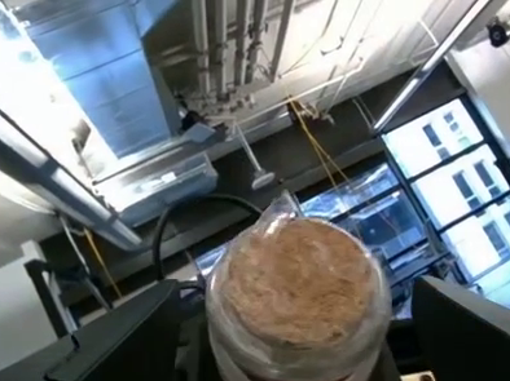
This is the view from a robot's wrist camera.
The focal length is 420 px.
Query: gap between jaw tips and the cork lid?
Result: Something like 2.0 cm.
